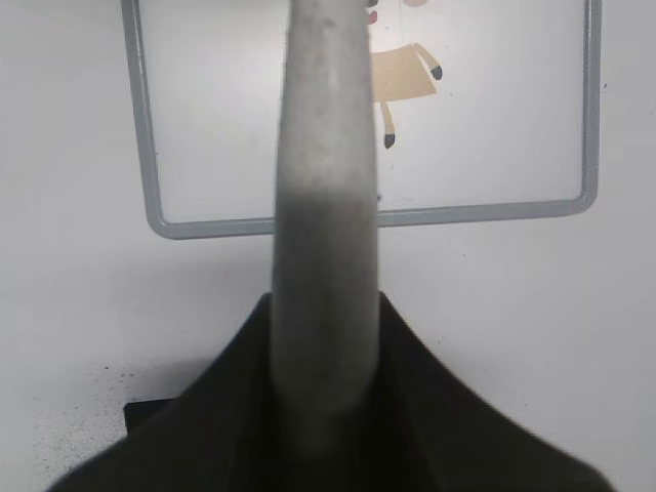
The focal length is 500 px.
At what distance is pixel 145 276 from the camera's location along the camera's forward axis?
0.259 m

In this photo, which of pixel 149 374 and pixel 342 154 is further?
pixel 149 374

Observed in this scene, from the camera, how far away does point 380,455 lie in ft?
0.286

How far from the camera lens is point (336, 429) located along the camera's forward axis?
3.31 inches

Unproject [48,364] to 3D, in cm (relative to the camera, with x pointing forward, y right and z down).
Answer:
(26.5, -14.7, 7.2)

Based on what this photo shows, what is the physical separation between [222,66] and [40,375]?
0.610 ft

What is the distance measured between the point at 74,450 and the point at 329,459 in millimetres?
246

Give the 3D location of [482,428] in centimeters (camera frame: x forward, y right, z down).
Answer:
(6.8, 2.0, 2.7)

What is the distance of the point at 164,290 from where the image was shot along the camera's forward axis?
0.261 m

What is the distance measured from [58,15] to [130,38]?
36 mm

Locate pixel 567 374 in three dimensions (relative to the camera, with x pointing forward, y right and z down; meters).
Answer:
(0.271, 0.127, 0.079)

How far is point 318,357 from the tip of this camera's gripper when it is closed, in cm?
3.9

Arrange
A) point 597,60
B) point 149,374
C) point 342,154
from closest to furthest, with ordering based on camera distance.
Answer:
point 342,154 < point 597,60 < point 149,374

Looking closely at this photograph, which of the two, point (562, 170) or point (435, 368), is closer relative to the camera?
point (435, 368)

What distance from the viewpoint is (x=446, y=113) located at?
0.805 ft

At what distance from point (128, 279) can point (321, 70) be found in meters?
0.213

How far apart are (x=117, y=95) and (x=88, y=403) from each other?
0.160 m

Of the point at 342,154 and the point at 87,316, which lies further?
the point at 87,316

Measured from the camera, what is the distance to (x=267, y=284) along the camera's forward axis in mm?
261

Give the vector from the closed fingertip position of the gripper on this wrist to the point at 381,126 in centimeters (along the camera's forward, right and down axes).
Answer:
(12.5, 2.7, -7.5)

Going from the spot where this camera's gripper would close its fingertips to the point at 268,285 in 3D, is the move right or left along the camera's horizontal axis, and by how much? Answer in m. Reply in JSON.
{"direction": "left", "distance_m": 0.031}

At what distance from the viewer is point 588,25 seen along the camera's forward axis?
24.1 centimetres

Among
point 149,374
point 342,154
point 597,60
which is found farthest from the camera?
point 149,374

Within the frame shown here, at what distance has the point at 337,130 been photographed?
80 millimetres

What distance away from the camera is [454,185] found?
0.251 metres

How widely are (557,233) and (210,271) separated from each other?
179 millimetres

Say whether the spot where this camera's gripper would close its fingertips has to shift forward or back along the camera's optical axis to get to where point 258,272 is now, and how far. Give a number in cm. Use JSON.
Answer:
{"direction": "forward", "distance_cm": 13.9}
